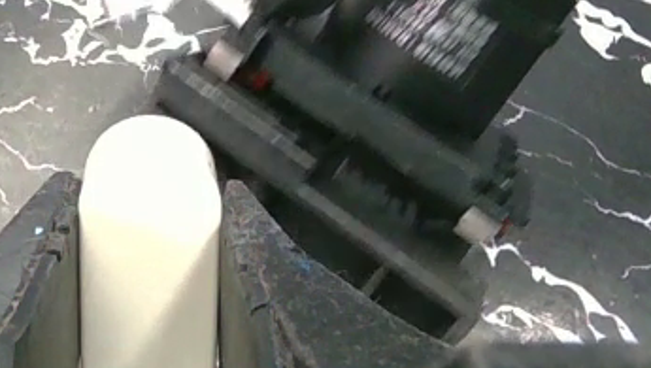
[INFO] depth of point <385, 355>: 0.08 m
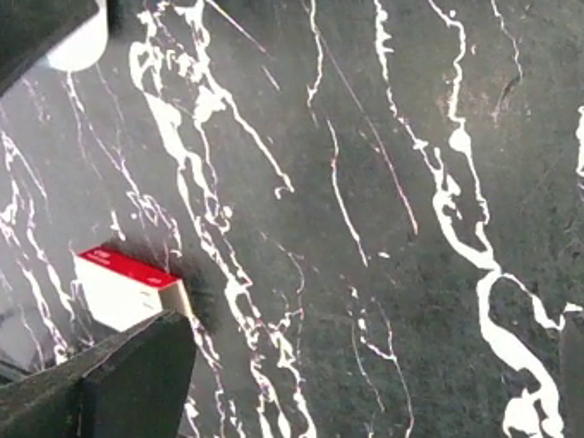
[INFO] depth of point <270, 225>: 0.29 m
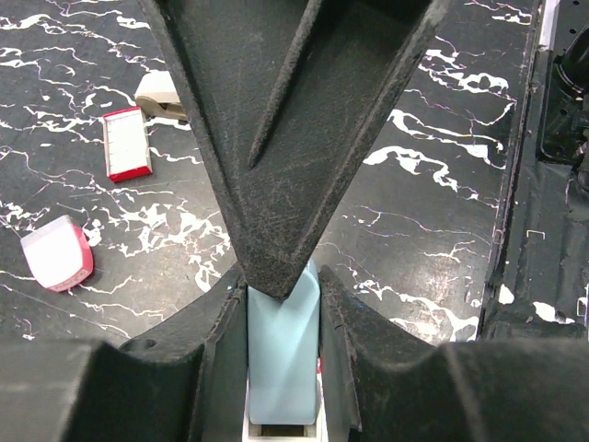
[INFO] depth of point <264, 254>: 0.10 m
